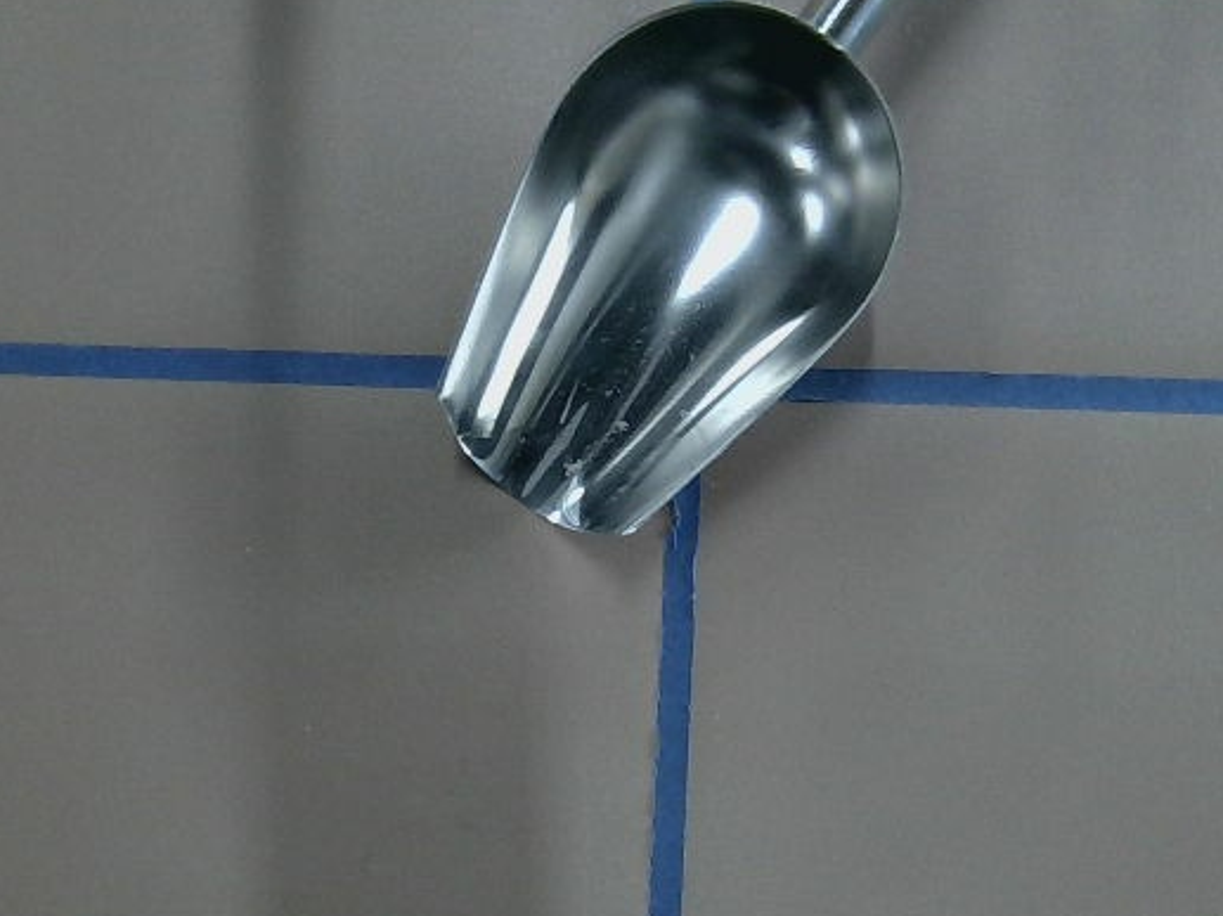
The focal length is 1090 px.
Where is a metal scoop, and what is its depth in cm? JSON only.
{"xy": [680, 278], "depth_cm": 30.3}
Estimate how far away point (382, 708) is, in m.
0.336
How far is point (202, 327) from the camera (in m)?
0.337
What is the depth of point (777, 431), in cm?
32.5
